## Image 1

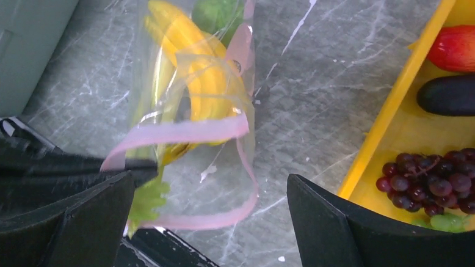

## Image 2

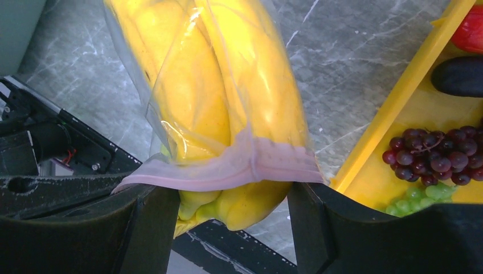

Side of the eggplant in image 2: right.
